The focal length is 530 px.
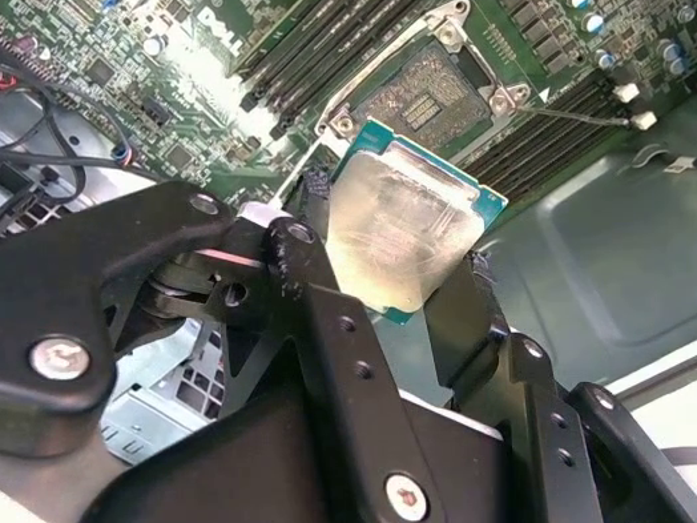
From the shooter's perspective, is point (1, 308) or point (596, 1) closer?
point (1, 308)

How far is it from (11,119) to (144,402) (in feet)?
0.59

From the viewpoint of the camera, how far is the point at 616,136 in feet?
0.96

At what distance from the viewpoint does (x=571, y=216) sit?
11.64 inches

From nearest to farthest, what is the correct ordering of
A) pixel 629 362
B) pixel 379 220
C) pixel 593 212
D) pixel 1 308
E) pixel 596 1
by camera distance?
pixel 1 308, pixel 379 220, pixel 629 362, pixel 596 1, pixel 593 212

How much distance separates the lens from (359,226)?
14.3 cm

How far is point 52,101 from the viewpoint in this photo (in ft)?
0.95

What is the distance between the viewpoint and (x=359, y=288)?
15.4cm

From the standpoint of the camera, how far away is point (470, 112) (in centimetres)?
28.6

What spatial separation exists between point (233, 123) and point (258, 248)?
0.20 m

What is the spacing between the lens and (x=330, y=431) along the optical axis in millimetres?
68

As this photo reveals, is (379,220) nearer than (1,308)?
No

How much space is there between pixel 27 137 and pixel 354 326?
28.3 cm

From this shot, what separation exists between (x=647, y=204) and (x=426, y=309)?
171 mm

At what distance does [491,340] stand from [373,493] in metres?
0.07

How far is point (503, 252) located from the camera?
1.031ft

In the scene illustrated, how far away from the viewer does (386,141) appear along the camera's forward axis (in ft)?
0.44

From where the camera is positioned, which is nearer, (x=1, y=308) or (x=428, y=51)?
(x=1, y=308)

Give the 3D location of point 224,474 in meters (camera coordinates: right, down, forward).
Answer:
(-0.014, 0.025, 0.061)

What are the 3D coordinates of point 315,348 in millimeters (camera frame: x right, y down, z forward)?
(-5, 13, 79)

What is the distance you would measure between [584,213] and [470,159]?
70 mm

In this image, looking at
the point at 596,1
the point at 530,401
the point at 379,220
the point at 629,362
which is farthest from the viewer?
the point at 596,1

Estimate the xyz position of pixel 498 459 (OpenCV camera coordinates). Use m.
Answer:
(0.025, 0.033, 0.086)
